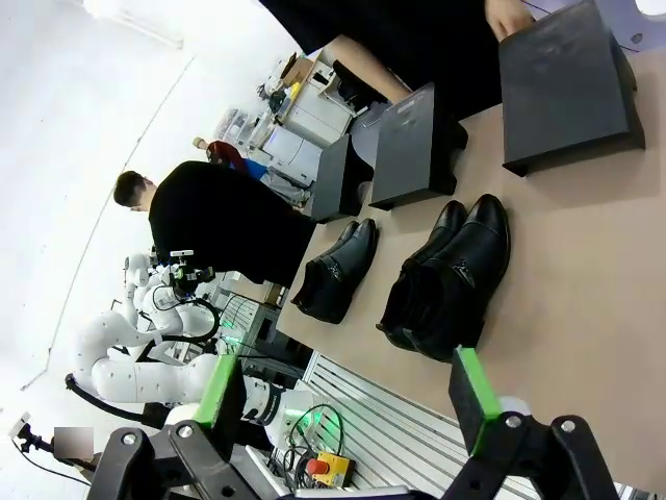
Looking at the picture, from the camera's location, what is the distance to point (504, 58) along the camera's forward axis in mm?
525

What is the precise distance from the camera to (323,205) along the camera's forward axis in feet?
3.720

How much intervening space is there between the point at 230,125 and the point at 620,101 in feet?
19.863

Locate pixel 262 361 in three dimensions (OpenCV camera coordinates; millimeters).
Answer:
(-413, 604, 2114)

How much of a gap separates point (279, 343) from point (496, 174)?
1839 mm

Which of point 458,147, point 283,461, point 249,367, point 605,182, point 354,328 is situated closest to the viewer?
point 605,182

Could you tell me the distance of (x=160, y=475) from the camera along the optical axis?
8.4 centimetres

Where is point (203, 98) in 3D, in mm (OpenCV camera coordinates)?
(-2211, -2700, 5756)

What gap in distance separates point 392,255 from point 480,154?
28.5 centimetres

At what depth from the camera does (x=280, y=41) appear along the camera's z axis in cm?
492.5

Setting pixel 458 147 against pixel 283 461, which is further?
pixel 283 461

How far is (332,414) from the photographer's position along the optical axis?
3.212ft

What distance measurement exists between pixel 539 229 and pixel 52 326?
579.7cm

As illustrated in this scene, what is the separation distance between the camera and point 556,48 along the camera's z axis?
0.424 metres

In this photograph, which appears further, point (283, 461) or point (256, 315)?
point (256, 315)

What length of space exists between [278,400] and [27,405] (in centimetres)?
424.8

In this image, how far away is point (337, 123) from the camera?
192.89 inches

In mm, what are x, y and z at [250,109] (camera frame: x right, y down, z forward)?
(-1426, -2520, 6002)

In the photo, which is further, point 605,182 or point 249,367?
point 249,367

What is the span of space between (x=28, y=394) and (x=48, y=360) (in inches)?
33.67

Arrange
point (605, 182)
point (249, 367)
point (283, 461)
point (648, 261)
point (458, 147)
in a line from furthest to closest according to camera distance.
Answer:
point (249, 367) > point (283, 461) > point (458, 147) > point (605, 182) > point (648, 261)

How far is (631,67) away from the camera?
0.379 metres

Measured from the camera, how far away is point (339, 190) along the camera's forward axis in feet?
3.451
